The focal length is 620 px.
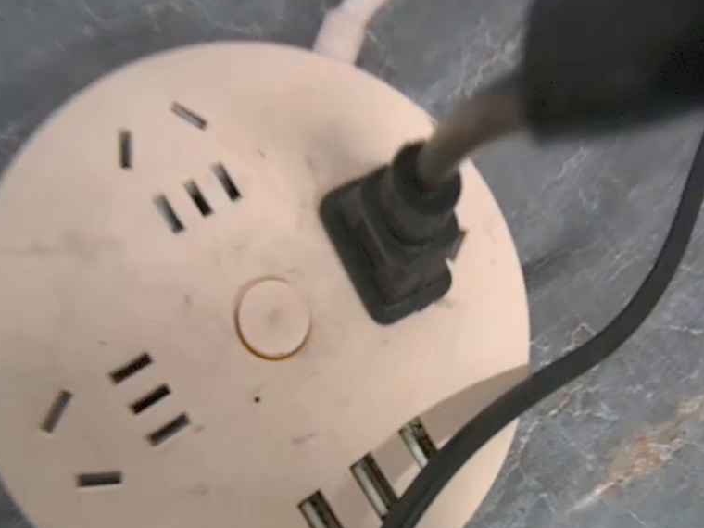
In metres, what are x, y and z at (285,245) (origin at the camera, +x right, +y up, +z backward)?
(-0.013, 0.003, -0.128)

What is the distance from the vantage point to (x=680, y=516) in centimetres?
15.5

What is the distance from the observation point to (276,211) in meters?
0.130

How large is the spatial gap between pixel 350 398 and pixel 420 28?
0.341 ft

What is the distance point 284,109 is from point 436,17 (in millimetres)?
68

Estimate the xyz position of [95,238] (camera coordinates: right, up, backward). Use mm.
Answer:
(-47, 3, -123)

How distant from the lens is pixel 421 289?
0.411ft

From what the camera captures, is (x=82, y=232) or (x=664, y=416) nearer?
(x=82, y=232)

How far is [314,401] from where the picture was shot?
121 mm

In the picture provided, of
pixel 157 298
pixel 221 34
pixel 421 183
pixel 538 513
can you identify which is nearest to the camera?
pixel 421 183

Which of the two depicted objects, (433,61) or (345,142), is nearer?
(345,142)

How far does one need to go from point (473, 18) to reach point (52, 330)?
13.3 centimetres

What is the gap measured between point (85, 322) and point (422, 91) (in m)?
0.103

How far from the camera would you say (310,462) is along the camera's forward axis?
11.8 cm

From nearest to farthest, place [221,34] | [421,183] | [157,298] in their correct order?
1. [421,183]
2. [157,298]
3. [221,34]

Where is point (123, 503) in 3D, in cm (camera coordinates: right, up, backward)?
(-4.1, -4.1, -11.1)

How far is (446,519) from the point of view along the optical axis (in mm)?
118

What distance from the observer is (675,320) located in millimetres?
170

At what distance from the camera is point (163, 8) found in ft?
0.558

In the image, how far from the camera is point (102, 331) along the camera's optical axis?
119mm

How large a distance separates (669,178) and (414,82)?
0.078 m

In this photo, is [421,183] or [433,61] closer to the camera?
[421,183]

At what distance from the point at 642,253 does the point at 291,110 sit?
0.344 ft
